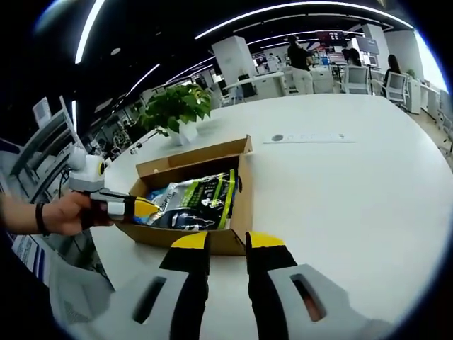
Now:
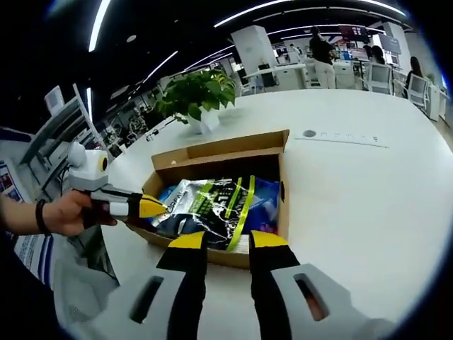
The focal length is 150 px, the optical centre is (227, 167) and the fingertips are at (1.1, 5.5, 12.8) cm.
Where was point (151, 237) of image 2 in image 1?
[143, 235]
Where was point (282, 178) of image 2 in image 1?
[241, 175]
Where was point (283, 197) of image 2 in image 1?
[242, 189]
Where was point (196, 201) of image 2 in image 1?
[185, 197]
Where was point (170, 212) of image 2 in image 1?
[162, 211]
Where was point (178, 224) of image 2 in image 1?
[171, 219]
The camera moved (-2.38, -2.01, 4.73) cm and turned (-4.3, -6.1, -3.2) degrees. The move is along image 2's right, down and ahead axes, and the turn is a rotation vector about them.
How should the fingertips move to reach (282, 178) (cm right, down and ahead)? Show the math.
In image 1: (241, 175)
Lens distortion: too large to triangulate
Depth by eye ~ 17.9 cm
Right of the camera ~ 7.0 cm
Down from the camera ~ 1.4 cm
Offset = (right, down, depth) - fingertips = (7.0, 1.4, 17.9) - (1.1, 5.5, 12.8) = (5.9, -4.1, 5.1) cm
Between the fingers? no
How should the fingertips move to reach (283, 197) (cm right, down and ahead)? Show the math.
In image 1: (242, 189)
Lens distortion: too large to triangulate
Depth by eye ~ 17.3 cm
Right of the camera ~ 7.0 cm
Down from the camera ~ 3.8 cm
Offset = (right, down, depth) - fingertips = (7.0, 3.8, 17.3) - (1.1, 5.5, 12.8) = (5.9, -1.7, 4.5) cm
Between the fingers? no
